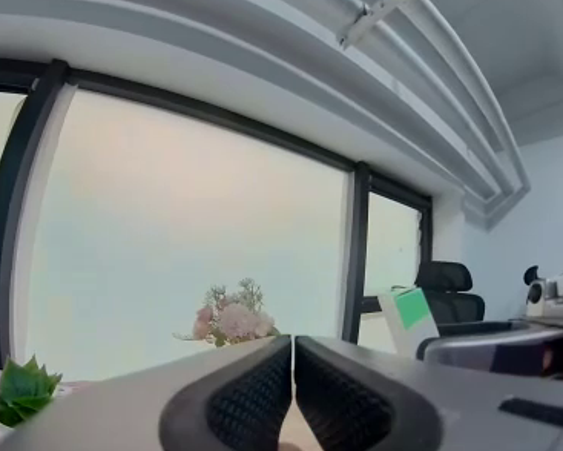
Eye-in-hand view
From the lens, the point at column 436, row 68 is about 0.84 m away.
From the lens, the point at column 365, row 212 is about 1.39 m away.
From the lens, the package @ column 411, row 318 is about 0.13 m away.
From the lens, the point at column 508, row 258 is about 1.84 m away.
From the lens, the point at column 112, row 86 is about 0.79 m away.
From the lens, the point at column 144, row 217 is about 0.89 m away.
The camera sees the point at column 396, row 333 at a depth of 0.14 m.
